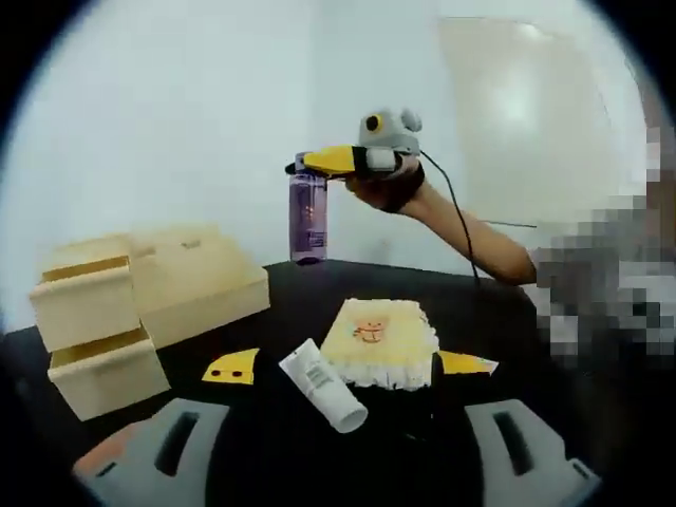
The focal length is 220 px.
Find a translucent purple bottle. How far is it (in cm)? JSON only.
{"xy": [307, 217], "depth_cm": 20.7}
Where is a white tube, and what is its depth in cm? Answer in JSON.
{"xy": [322, 387], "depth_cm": 15.0}
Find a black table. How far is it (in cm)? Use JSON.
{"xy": [285, 312], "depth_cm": 34.1}
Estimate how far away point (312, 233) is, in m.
0.21
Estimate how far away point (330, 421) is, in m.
0.12
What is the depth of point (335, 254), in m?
0.74
